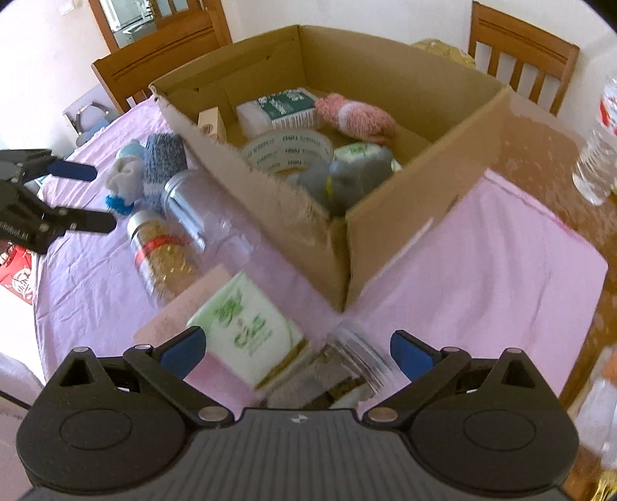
| the point at (342, 168) depth value | 13 centimetres |
| the point at (181, 163) distance from viewpoint | 23 centimetres |
| the point at (328, 24) range from camera | 102 centimetres |
| nearer the camera, the point at (303, 296) or the point at (131, 105) | The point at (303, 296) |
